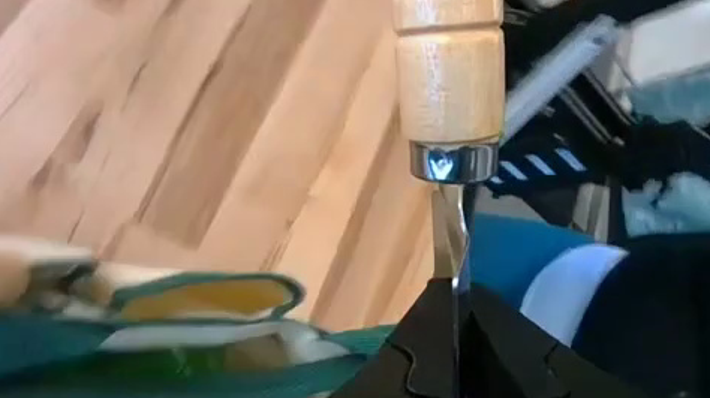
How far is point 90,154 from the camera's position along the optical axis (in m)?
0.277

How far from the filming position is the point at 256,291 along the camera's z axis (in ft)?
0.709

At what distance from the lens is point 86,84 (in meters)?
0.280

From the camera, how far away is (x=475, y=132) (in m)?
0.080

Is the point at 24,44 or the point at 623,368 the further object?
the point at 623,368

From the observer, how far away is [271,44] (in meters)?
0.345

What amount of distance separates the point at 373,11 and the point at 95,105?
0.726 ft

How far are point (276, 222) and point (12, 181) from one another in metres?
0.141

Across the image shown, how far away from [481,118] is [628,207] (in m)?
2.192

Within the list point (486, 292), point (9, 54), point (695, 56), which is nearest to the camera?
point (486, 292)

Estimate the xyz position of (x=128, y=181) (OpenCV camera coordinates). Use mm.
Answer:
(-126, -9, 286)

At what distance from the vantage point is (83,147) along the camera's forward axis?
0.275 meters

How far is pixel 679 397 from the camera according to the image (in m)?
0.455

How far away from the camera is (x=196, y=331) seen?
0.184m

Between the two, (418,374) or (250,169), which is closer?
(418,374)

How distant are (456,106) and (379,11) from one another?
1.155ft

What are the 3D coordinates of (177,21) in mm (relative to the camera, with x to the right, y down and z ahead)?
(-106, -107, 310)

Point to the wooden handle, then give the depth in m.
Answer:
(444, 38), 0.077 m
